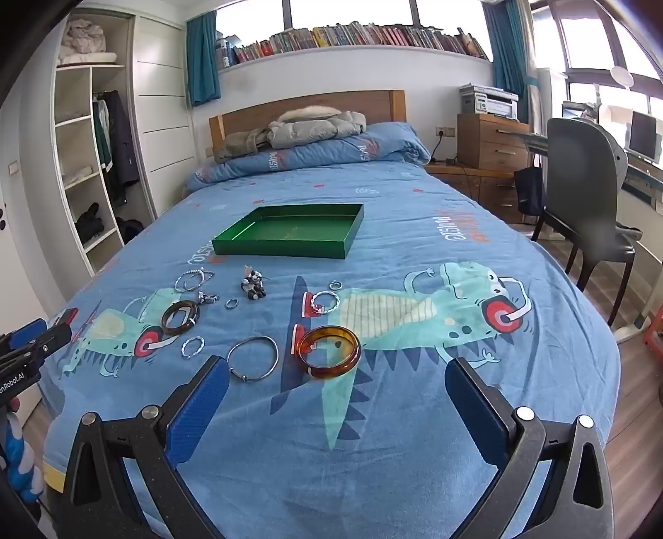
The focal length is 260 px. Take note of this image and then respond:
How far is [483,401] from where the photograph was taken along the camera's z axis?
69mm

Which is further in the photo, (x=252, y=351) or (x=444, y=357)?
(x=252, y=351)

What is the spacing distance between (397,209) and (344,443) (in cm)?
59.8

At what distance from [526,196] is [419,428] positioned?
1.81 metres

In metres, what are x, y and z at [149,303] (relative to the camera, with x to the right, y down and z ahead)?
(-0.376, 0.041, 0.408)

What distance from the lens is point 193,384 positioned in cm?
7.6

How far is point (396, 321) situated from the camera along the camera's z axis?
12.61 inches

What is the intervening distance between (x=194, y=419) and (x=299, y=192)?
0.91m

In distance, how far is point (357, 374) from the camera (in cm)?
26.7

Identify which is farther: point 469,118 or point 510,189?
point 510,189

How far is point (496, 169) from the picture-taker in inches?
58.66

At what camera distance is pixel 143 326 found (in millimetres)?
359

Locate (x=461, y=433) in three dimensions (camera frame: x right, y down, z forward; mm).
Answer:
(118, 143, 192)

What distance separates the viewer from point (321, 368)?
27.1 centimetres

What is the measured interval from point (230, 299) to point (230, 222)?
0.41m

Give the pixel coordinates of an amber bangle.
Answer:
(330,351)

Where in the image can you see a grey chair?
[589,182]

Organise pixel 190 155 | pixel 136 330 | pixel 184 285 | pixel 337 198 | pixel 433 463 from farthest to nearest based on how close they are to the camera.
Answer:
pixel 190 155
pixel 337 198
pixel 184 285
pixel 136 330
pixel 433 463

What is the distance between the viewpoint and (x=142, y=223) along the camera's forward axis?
1.42 meters
